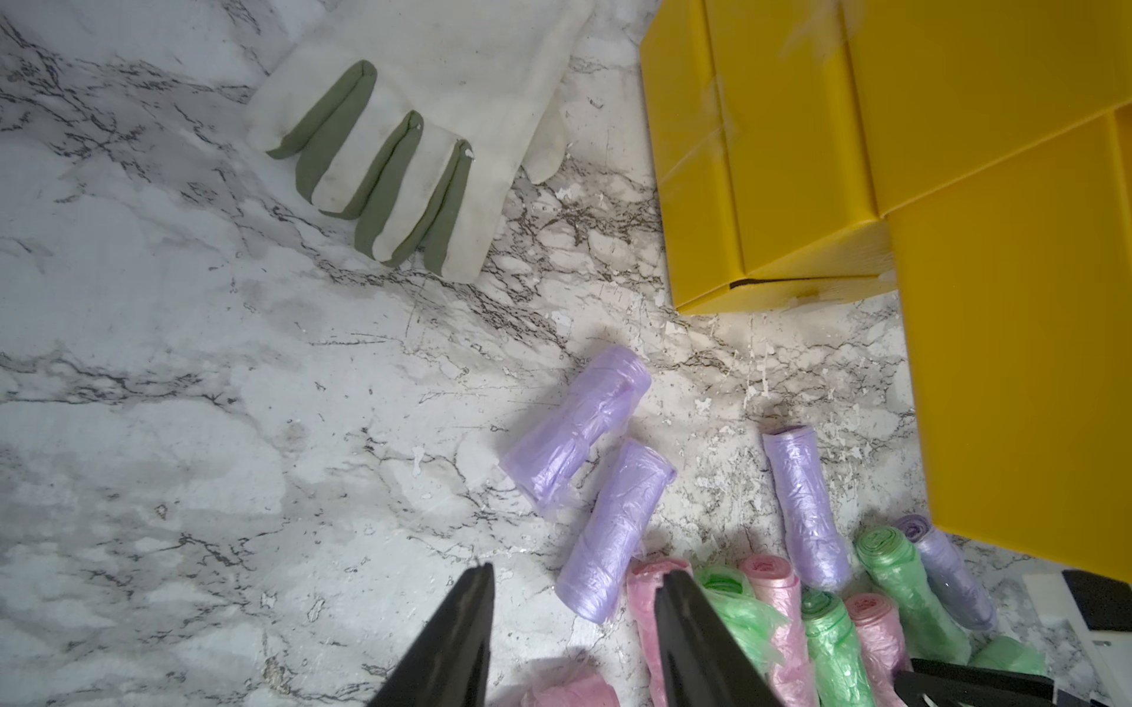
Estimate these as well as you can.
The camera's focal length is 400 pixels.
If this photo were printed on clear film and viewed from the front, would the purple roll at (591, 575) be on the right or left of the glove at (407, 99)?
right
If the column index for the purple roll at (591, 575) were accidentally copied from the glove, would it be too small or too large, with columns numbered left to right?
too small
